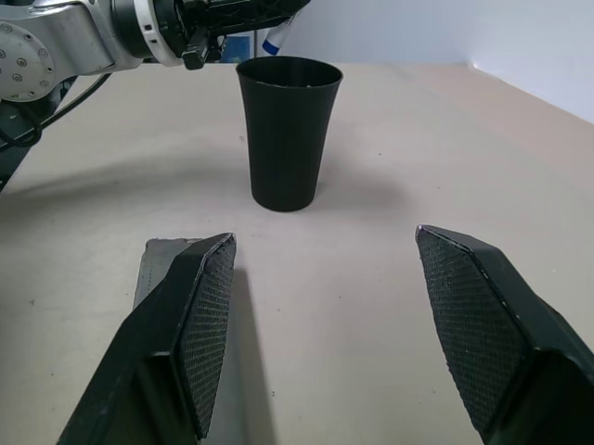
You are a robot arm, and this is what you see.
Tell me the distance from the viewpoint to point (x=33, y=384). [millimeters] 196mm
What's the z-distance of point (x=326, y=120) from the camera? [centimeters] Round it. 30cm
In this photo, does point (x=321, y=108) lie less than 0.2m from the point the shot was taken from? nope
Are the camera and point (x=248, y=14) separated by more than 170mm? yep
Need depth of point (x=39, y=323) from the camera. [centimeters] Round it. 23cm
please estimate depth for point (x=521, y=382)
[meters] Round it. 0.06m
